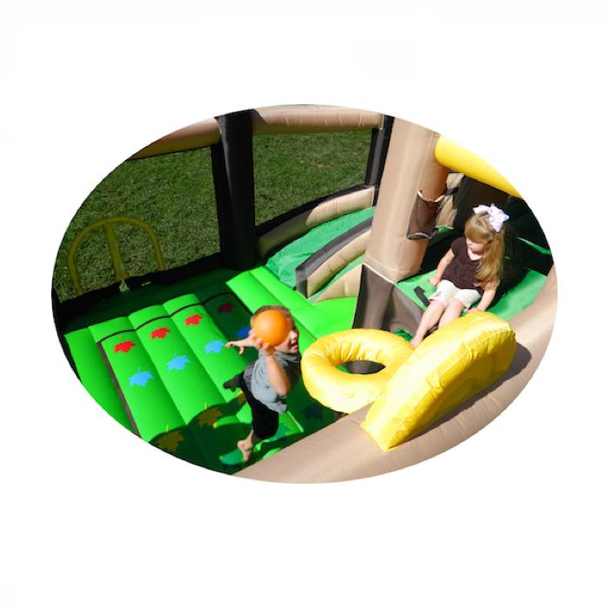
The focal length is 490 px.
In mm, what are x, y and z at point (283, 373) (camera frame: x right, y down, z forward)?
(-100, 326, 2324)

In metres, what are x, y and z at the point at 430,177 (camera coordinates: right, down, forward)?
(0.78, -0.78, 3.05)

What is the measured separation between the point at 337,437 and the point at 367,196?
3.29 m

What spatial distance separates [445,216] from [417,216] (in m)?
0.85

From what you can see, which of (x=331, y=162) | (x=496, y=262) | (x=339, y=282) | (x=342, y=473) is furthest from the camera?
(x=331, y=162)

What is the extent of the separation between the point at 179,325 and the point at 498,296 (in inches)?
94.1

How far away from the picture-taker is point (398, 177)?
3.13 m

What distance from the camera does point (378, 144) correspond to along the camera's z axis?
15.3 ft

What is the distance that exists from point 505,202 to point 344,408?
7.62 feet

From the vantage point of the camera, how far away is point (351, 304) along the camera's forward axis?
4.17m

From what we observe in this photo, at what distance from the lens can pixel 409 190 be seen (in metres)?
3.13

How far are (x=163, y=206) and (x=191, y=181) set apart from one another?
67cm

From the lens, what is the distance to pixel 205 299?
4230mm

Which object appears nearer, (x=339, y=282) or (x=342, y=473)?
(x=342, y=473)

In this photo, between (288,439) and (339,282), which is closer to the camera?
(288,439)

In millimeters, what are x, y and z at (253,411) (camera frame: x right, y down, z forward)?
(-289, 611, 2805)

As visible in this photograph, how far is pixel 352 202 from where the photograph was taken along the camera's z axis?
15.7 feet

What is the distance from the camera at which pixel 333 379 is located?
264 cm

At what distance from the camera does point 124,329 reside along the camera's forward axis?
3.86 meters

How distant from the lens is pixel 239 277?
441 cm

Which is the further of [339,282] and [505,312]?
[339,282]

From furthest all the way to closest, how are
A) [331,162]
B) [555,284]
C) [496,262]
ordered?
[331,162] → [496,262] → [555,284]

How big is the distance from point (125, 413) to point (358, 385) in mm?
1656
